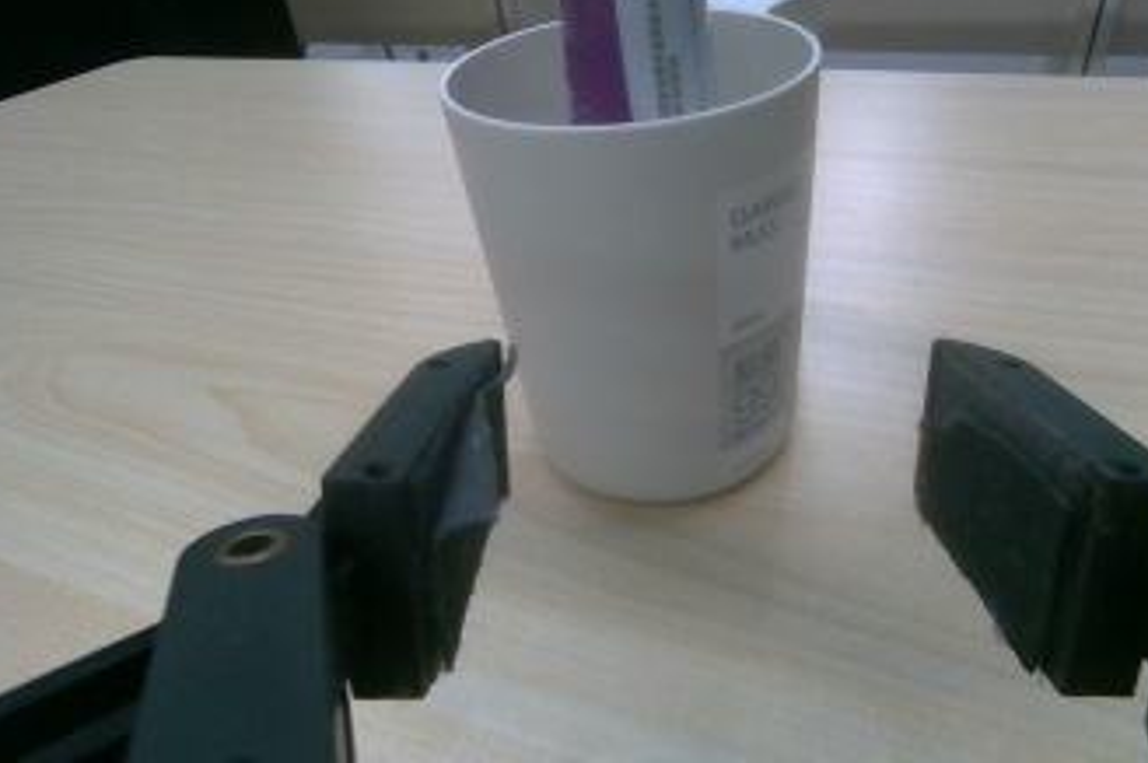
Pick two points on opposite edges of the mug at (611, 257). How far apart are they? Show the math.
True span ~ 6.6 cm
Edges: (488, 257), (806, 257)
Span in pixels = 806 - 488 = 318 px
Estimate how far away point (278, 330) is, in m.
0.267
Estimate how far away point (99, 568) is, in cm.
18.7
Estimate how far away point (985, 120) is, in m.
0.365
